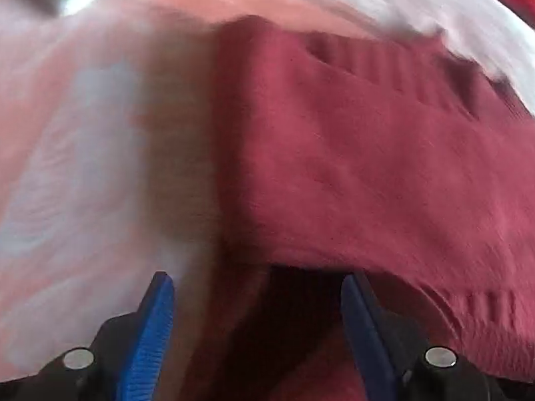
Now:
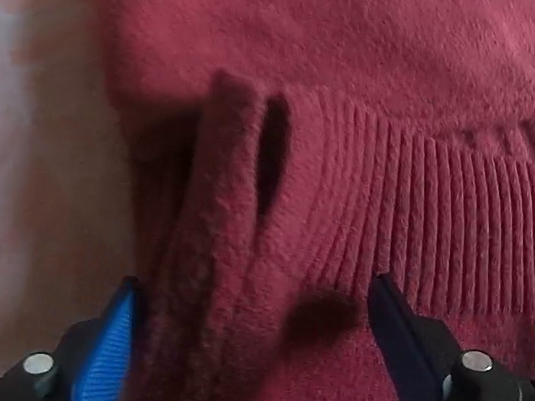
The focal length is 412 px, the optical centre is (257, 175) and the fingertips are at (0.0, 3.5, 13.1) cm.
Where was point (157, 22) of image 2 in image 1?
[266, 153]
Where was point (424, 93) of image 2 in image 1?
[425, 257]
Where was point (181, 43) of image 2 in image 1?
[279, 177]
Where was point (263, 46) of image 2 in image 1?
[330, 196]
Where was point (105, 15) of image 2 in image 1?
[225, 127]
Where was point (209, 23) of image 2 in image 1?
[299, 165]
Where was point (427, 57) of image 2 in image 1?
[436, 230]
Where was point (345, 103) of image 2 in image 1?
[376, 257]
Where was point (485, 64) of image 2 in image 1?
[474, 243]
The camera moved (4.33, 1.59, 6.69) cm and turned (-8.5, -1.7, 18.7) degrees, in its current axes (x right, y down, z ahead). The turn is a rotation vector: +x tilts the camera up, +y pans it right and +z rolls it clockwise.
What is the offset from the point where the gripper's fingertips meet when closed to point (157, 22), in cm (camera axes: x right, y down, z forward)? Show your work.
In image 1: (266, 153)
Lens distortion: too large to triangulate
Depth by eye ≈ 15.5 cm
Right of the camera ≈ -4.0 cm
Down from the camera ≈ -6.2 cm
Offset = (right, down, depth) - fingertips = (-4.0, -6.2, 15.5) - (0.0, 3.5, 13.1) = (-4.0, -9.7, 2.4) cm
Between the fingers? no
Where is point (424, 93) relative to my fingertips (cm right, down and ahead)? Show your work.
In image 1: (425, 257)
Lens distortion: too large to triangulate
Depth by eye ≈ 16.9 cm
Right of the camera ≈ 7.4 cm
Down from the camera ≈ -3.6 cm
Offset = (right, down, depth) - fingertips = (7.4, -3.6, 16.9) - (0.0, 3.5, 13.1) = (7.4, -7.1, 3.8) cm
Between the fingers? no
